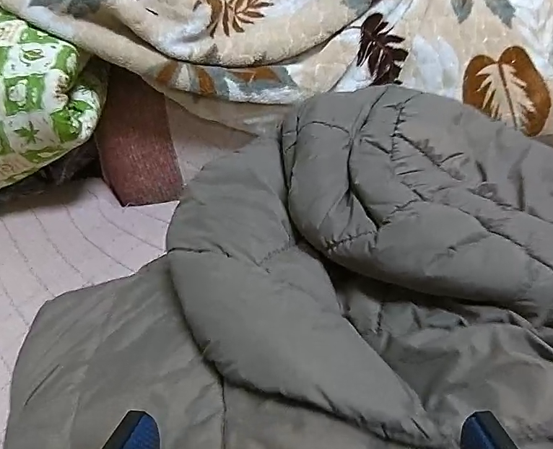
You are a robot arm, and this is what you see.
**Which is nearer in depth, the point at [431, 83] or the point at [253, 318]?**
the point at [253, 318]

**How far apart are the point at [253, 318] and the point at [111, 187] in real space, point to point (metres)? Roughly is fine.**
0.40 metres

**How far is the point at [398, 77] from where the picture was taken (metres)? Roughly is fine.**
0.45 metres

**Estimate how far from the lens the point at [103, 155] is. I need it in metres. Roughly is fine.**
0.50 metres

**Depth estimate for the point at [111, 187], please. I need it in metres. Roughly is fine.**
0.51 metres

**Work out how far the point at [398, 77] is from the point at [442, 304]. I need it in metres. Roughly is fine.**
0.35 metres

**How far does the camera sit from the point at [419, 272] (metres)? Roughly is fine.**
0.17 metres

